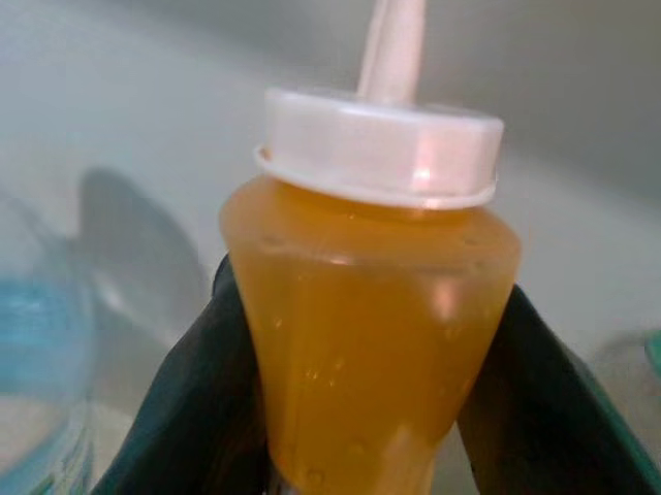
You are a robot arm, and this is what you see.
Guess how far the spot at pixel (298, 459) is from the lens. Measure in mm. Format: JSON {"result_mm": 62}
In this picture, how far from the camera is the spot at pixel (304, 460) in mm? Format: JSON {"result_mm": 62}
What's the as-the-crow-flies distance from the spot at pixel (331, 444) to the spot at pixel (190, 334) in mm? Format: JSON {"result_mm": 27}
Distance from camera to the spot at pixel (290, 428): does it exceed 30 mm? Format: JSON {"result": true}
